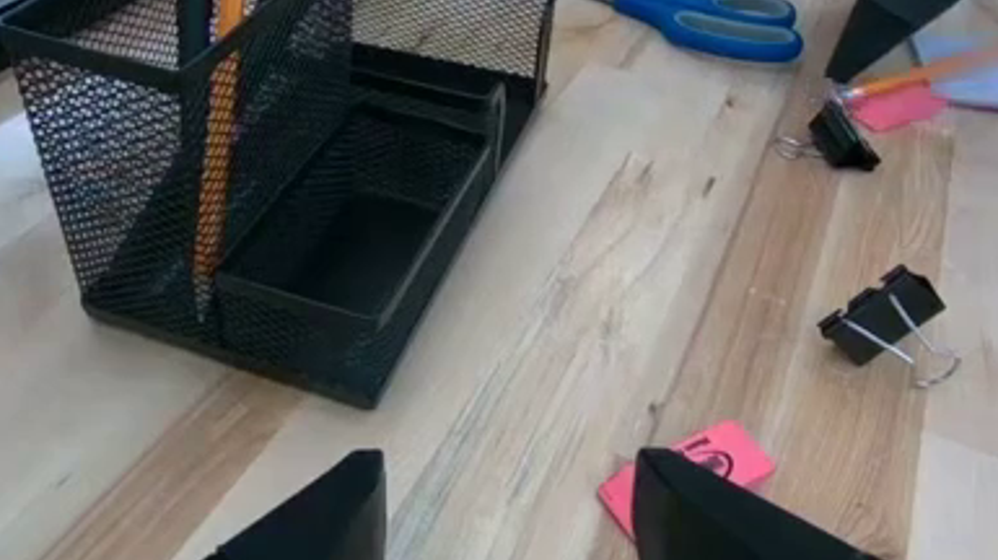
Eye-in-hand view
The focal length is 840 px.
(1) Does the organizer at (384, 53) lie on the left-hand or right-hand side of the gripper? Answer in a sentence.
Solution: The organizer at (384, 53) is positioned to the gripper's left.
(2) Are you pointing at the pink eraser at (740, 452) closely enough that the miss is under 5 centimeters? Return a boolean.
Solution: false
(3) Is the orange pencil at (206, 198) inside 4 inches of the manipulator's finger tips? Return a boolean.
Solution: false
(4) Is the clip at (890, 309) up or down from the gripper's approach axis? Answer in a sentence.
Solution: For pointing at the clip at (890, 309), the required vertical shift in gripper coordinates is down.
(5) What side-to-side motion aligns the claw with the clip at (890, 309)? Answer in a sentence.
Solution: Laterally, the clip at (890, 309) lies away from the gripper tips by 0.136 meters to the right.
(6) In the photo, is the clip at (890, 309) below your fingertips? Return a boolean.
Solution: False.
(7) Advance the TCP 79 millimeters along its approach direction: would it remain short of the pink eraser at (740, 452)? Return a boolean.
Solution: true
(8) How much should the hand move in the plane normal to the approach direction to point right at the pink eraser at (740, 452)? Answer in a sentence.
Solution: In gripper coordinates, pointing the fingers straight at the pink eraser at (740, 452) calls for a shift of 0.078 meters to the right and 0.058 meters down.
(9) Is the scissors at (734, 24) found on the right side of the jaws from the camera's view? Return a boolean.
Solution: true
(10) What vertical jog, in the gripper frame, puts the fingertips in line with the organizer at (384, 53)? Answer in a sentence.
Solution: The up/down move of the end effector in its own frame that lines it up with the organizer at (384, 53) is 0.051 meters up.
